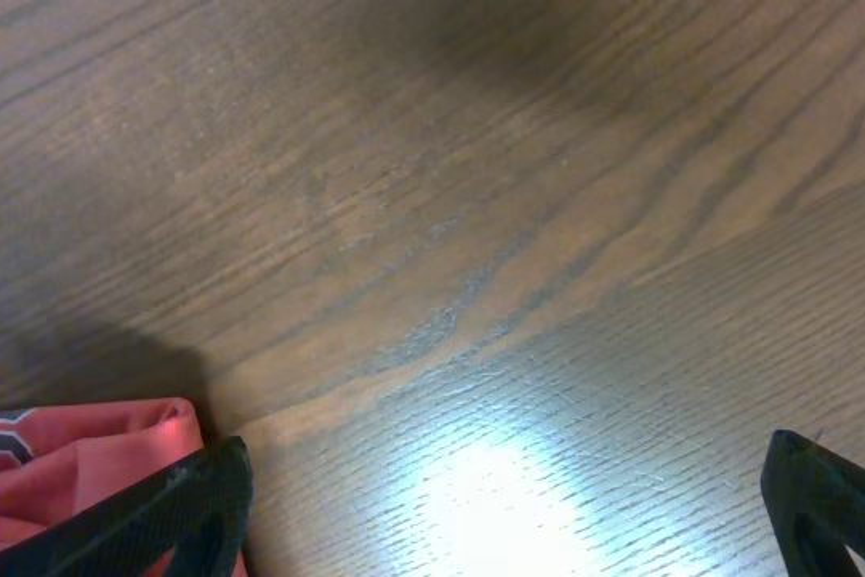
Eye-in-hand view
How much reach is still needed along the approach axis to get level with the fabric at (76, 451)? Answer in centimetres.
approx. 10.4 cm
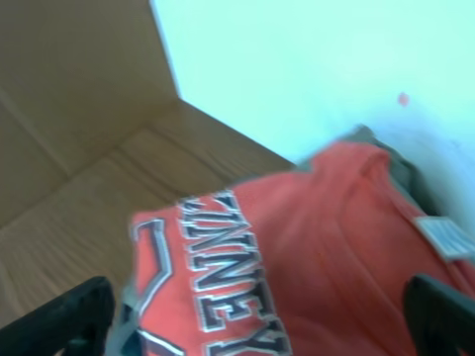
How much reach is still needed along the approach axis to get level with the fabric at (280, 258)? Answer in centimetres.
approx. 9.6 cm
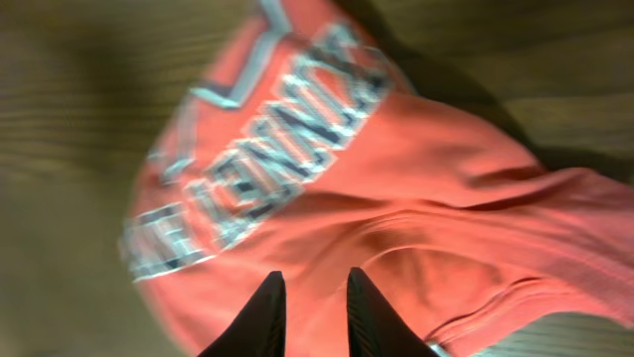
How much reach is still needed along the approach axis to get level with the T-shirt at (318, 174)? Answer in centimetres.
approx. 10.2 cm
